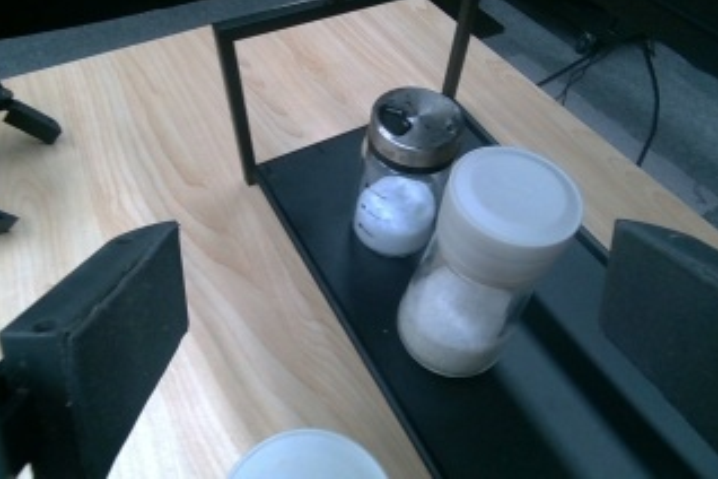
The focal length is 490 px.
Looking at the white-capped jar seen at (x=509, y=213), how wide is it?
Looks like 0.049 m.
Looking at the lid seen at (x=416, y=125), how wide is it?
Looks like 0.050 m.
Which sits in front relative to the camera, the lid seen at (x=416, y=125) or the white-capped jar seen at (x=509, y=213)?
That's the white-capped jar.
